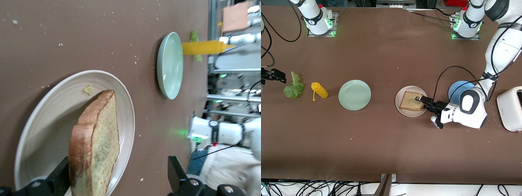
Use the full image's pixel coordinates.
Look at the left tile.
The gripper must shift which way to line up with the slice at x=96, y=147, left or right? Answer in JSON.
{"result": "left"}
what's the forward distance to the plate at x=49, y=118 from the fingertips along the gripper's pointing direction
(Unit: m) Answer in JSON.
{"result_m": 0.015}
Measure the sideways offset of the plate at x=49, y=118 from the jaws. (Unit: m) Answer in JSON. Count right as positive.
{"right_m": -0.082}
